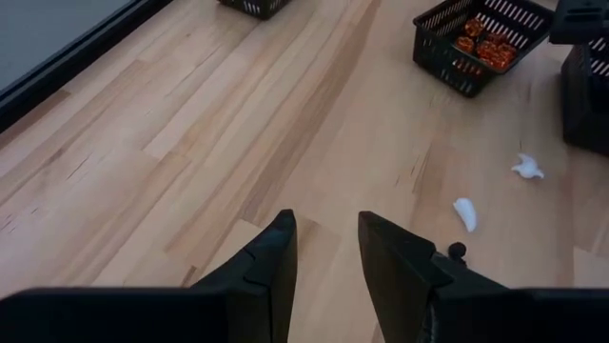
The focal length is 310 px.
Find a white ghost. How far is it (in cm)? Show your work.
Pixel: (529, 171)
Edge pixels: (520, 164), (543, 174)
Span in the image = sqrt((543 - 520)^2 + (174 - 164)^2) = 25 px
Physical span: about 2.4 cm
Depth = focal length * physical span / span in the image = 310 * 2.4 / 25 = 29.8 cm
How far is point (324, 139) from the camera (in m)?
0.316
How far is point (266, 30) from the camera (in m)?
0.405
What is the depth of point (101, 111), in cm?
32.1
